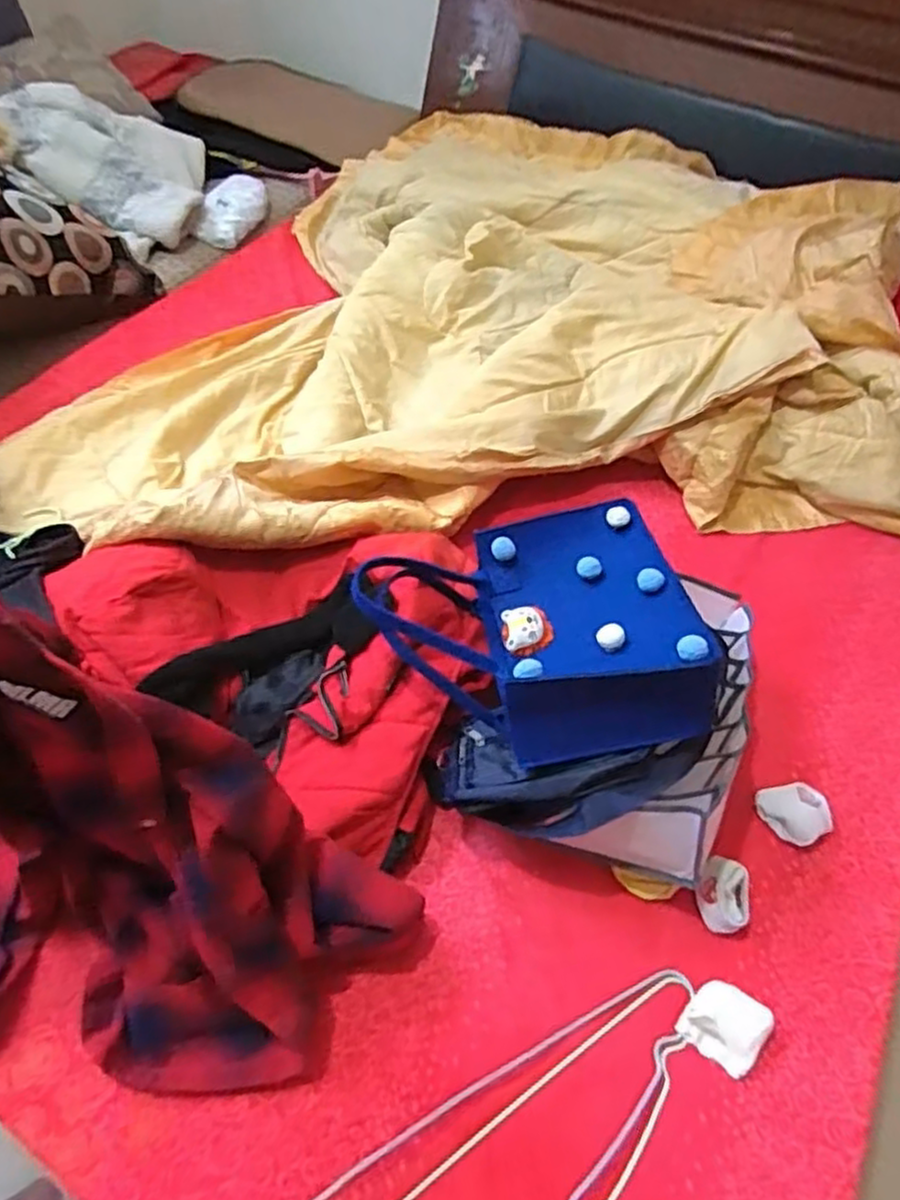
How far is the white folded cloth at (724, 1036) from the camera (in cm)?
70.8
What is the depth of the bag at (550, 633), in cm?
78.2
